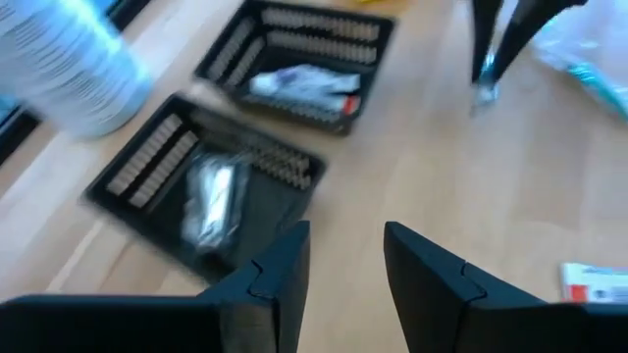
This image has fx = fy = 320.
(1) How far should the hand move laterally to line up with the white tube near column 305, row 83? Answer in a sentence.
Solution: Seen from the wrist camera, the white tube near column 305, row 83 is offset from the fingertips by 2.2 cm left.
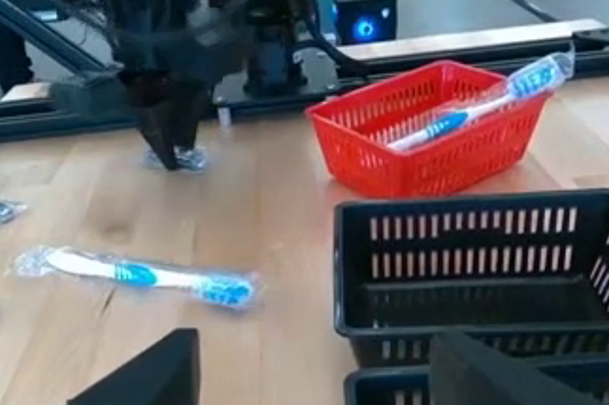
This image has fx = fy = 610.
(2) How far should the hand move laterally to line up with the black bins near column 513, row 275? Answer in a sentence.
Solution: Seen from the wrist camera, the black bins near column 513, row 275 is offset from the fingertips by 13.6 cm right.
